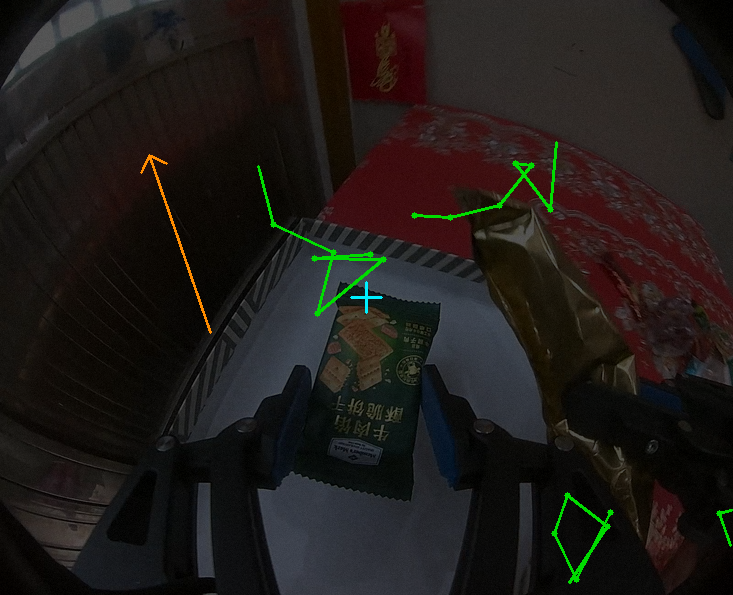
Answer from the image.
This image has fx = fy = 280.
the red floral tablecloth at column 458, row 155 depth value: 33.2 centimeters
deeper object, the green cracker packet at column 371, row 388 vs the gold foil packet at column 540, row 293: the green cracker packet
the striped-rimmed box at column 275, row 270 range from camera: 19.1 centimeters
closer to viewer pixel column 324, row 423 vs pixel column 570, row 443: pixel column 570, row 443
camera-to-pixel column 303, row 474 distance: 10.0 centimeters
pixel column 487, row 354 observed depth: 17.7 centimeters
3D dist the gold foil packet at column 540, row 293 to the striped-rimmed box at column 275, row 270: 16.5 centimeters
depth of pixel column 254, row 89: 33.9 centimeters
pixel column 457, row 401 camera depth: 9.0 centimeters
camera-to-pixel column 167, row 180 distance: 27.4 centimeters
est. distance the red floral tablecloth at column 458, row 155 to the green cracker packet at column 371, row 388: 34.7 centimeters
